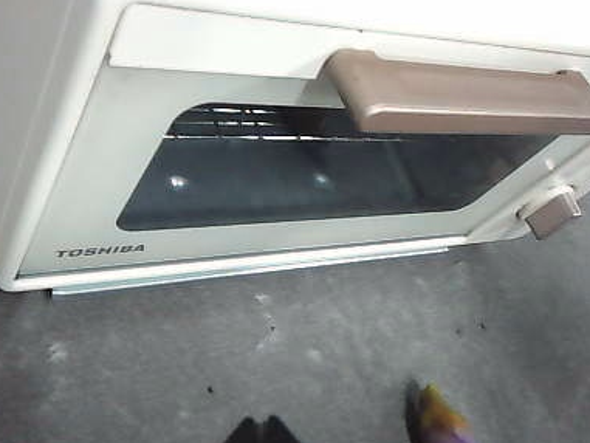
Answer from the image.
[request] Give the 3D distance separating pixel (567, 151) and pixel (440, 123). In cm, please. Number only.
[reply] 18.3
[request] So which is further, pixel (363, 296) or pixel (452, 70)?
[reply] pixel (363, 296)
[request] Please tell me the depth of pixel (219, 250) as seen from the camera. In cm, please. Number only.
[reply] 35.3
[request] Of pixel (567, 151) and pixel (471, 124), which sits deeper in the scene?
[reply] pixel (567, 151)
